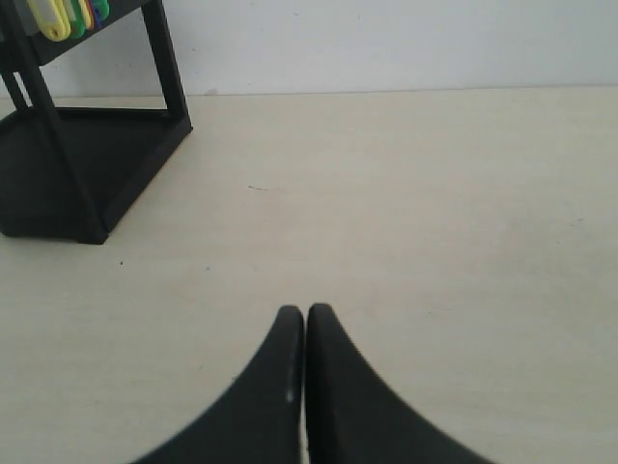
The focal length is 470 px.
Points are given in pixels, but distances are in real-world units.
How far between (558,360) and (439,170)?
23.2cm

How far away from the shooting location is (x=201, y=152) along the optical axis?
558mm

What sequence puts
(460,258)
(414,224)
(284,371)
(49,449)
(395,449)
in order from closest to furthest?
(395,449) → (284,371) → (49,449) → (460,258) → (414,224)

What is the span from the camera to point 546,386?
0.947 ft

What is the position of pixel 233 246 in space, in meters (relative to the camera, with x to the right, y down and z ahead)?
(-0.065, 0.031, 0.414)

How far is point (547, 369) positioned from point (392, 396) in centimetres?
26.7

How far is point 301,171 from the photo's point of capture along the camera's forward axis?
508 mm

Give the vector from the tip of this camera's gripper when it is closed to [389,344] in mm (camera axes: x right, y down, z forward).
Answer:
(55, 57, 200)

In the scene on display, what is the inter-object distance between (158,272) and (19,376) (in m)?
0.118

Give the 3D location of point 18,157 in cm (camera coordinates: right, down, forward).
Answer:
(-32.9, -6.2, 54.7)

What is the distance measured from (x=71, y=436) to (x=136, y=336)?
74 mm

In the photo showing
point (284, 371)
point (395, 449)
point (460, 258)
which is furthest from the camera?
point (460, 258)

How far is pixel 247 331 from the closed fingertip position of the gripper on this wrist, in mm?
228

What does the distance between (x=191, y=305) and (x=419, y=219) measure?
209 millimetres

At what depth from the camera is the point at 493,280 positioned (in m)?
0.361

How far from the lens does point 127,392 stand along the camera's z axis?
30.5cm

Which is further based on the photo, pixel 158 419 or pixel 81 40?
pixel 81 40

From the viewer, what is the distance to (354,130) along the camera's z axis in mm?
575

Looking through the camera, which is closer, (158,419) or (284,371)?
(284,371)

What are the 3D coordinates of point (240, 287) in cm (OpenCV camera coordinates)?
(-5.2, 6.0, 37.3)

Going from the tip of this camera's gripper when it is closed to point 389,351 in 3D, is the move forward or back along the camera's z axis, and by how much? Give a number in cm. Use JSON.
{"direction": "forward", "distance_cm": 19.6}

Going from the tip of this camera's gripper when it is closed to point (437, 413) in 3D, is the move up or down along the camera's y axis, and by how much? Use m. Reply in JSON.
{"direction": "down", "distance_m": 0.086}

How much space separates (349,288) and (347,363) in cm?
28.0

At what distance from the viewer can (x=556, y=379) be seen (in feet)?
0.959

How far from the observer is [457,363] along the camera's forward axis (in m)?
0.305

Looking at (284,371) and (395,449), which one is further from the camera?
(284,371)

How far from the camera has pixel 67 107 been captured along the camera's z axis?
2.116 ft
